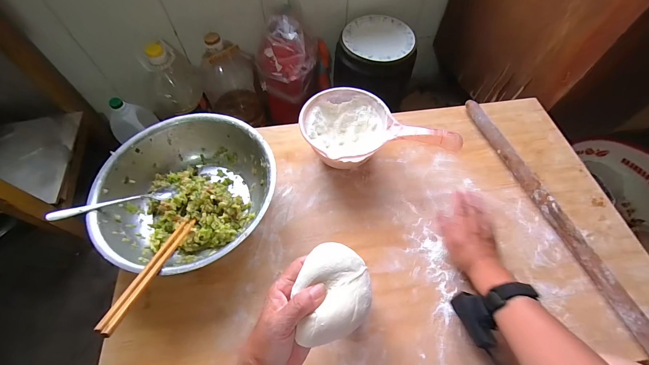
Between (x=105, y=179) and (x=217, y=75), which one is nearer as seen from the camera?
(x=105, y=179)

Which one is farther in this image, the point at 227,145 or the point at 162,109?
the point at 162,109

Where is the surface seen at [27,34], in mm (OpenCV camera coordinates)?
(-698, -348, 674)

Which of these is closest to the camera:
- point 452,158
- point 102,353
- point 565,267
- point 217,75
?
point 102,353

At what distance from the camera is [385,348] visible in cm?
40.4

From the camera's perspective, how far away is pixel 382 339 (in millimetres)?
410

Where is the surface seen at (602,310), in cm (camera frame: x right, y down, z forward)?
(40.7, 18.8, 42.0)

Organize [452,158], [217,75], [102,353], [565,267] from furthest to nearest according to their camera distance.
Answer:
[217,75] → [452,158] → [565,267] → [102,353]

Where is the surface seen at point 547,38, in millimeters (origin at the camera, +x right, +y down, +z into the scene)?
(474, -306, 610)

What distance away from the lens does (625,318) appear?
0.404 m

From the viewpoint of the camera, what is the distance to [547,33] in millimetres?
609

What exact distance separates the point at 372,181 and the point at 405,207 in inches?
2.92

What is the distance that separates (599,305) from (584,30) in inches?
19.25

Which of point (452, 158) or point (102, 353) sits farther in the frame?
point (452, 158)

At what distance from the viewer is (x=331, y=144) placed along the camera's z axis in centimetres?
54.2

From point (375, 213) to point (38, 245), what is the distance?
92.4 centimetres

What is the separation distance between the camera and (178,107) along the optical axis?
89.2cm

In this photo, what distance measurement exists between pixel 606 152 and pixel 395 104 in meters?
0.654

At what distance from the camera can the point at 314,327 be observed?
25.9 cm

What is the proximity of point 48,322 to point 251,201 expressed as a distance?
848 millimetres

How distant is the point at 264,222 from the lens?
0.496 m

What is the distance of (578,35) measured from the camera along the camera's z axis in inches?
21.75

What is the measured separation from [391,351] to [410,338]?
3.3 cm
